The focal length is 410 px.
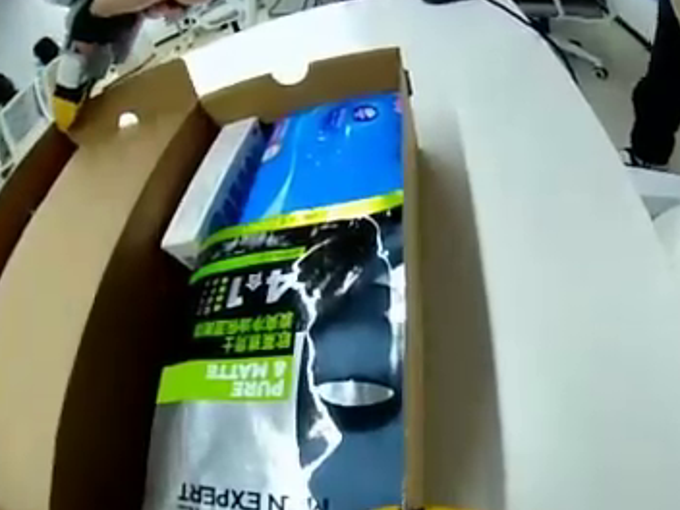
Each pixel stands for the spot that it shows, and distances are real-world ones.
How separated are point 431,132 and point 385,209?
168 mm

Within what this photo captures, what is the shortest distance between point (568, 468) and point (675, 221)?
0.194 m

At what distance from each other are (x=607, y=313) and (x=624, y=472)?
0.089 metres

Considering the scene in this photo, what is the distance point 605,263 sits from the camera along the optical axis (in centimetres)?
20.8

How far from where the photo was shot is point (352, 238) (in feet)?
0.596

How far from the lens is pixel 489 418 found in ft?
0.581

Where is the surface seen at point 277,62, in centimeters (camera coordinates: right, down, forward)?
(-9.5, -27.2, 52.4)

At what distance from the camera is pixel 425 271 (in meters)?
0.241

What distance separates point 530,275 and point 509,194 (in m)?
0.069

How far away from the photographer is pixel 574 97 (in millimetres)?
316

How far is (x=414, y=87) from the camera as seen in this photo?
37.8 centimetres

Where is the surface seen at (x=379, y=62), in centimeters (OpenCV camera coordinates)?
(2.2, -13.0, 25.1)

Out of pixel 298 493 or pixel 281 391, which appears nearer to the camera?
pixel 298 493

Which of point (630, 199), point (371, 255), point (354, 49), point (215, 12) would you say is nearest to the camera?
point (371, 255)

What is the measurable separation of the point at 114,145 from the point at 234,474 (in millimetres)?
277

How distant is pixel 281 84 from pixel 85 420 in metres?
0.237

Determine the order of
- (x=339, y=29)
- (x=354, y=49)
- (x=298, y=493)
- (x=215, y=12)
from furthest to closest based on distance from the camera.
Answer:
(x=215, y=12), (x=339, y=29), (x=354, y=49), (x=298, y=493)

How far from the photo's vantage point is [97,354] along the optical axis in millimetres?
171

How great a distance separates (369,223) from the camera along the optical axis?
0.185 meters

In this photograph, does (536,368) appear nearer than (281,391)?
No

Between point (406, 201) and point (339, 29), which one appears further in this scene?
point (339, 29)

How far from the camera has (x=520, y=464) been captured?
158mm

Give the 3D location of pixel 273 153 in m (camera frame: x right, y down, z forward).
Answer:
(-0.044, -0.066, 0.257)
